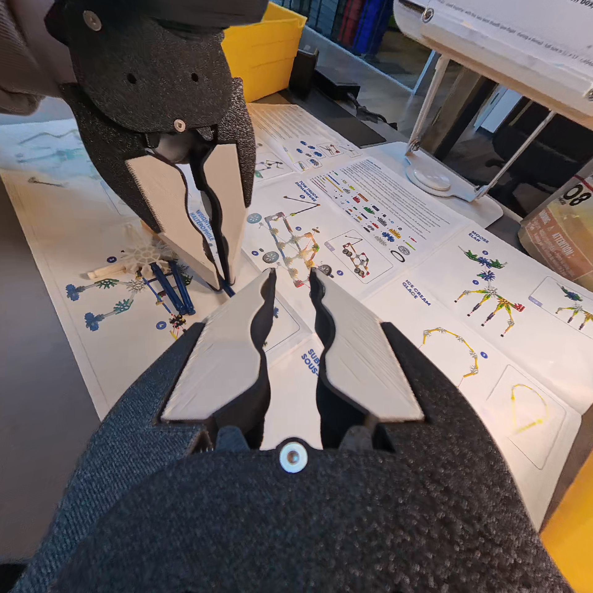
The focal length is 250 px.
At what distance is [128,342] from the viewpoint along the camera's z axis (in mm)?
174

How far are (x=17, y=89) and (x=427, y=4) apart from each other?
1.336ft

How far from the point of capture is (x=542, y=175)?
1.423 metres

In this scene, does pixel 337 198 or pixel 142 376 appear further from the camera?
pixel 337 198

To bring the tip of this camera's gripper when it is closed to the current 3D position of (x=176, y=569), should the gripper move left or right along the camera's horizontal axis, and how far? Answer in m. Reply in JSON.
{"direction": "left", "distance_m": 0.019}

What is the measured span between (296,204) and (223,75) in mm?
170

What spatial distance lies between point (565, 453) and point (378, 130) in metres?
0.543

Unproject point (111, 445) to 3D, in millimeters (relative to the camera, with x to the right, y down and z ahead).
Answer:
(-42, 34, 57)

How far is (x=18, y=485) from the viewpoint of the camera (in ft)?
0.411

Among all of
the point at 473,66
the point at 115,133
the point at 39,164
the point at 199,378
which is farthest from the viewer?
the point at 473,66

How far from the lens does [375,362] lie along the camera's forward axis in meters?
0.078

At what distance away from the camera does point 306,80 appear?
0.498 metres

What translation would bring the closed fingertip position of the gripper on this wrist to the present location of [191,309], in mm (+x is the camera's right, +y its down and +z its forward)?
(-82, 24, 41)

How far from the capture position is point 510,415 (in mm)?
198

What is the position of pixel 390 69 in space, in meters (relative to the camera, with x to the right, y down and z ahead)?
(1.369, -3.292, 3.611)

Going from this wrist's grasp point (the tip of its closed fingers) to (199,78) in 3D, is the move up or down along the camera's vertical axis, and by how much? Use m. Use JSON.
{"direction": "up", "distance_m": 0.099}

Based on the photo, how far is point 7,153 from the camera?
9.65 inches

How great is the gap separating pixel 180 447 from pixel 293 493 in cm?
2.8

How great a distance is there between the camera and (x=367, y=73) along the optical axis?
331.5 centimetres

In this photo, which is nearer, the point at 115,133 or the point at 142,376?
the point at 142,376

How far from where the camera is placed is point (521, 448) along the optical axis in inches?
7.30

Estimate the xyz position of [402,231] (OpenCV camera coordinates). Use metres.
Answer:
(0.135, -0.083, 0.317)

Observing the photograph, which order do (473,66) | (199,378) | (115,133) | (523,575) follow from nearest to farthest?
(523,575) → (199,378) → (115,133) → (473,66)

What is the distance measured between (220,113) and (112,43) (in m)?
0.050

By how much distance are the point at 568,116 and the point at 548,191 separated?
6.451 feet

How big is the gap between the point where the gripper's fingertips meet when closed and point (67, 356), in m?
0.158

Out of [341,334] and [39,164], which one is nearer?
[341,334]
